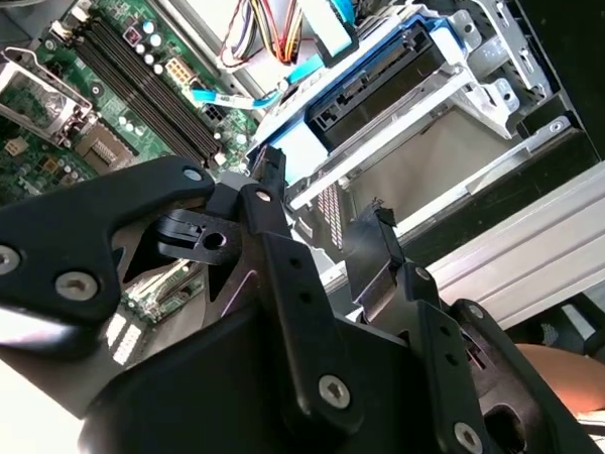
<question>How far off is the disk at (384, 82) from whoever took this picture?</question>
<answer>7.3 in</answer>
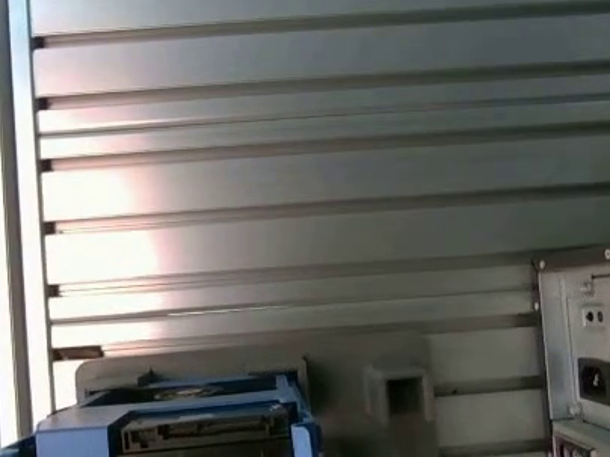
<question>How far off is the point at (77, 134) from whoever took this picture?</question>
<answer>14.8 in</answer>
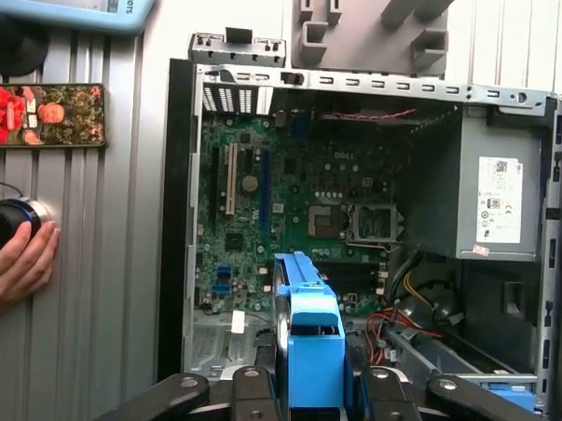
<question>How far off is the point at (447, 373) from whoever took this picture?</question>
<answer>15.6 in</answer>
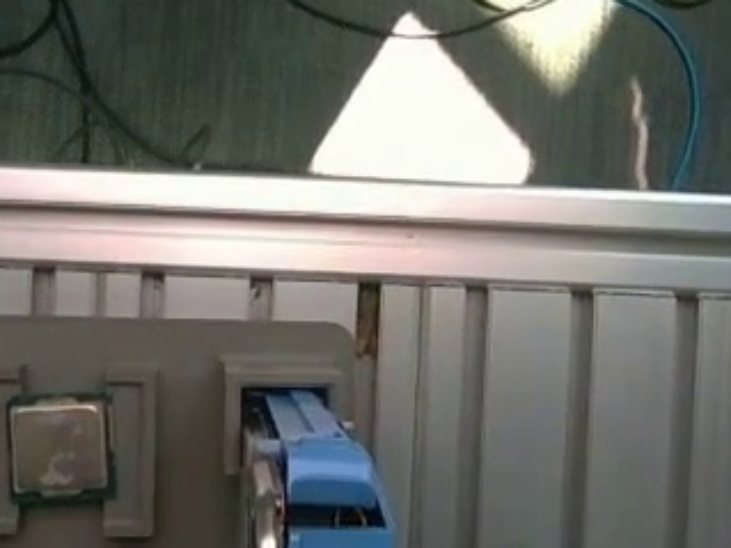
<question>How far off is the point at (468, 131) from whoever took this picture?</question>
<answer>46.8 in</answer>
